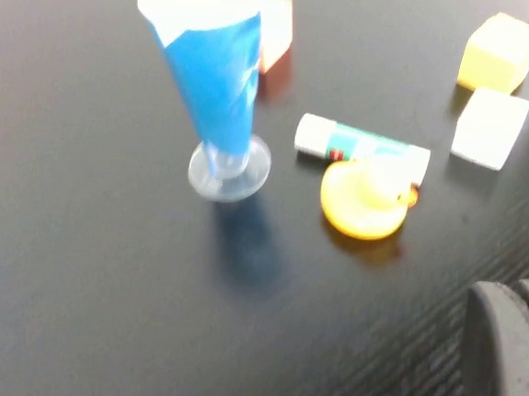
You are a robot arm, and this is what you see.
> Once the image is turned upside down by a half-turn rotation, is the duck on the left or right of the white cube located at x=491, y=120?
Right.
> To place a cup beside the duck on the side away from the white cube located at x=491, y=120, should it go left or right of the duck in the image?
Left.
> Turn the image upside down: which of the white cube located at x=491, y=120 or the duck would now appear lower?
The white cube.
